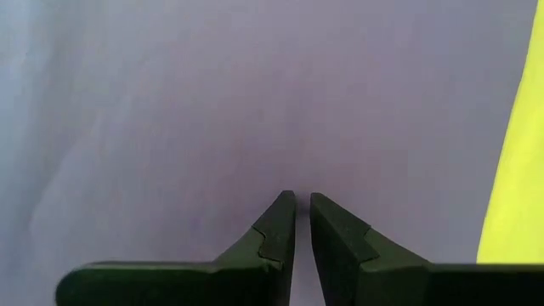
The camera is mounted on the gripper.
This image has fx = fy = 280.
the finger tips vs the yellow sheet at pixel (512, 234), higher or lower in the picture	higher
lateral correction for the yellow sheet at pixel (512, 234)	right
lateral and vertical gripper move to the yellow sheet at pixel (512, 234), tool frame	right by 0.111 m / down by 0.030 m
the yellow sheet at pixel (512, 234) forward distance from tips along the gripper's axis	0.020 m
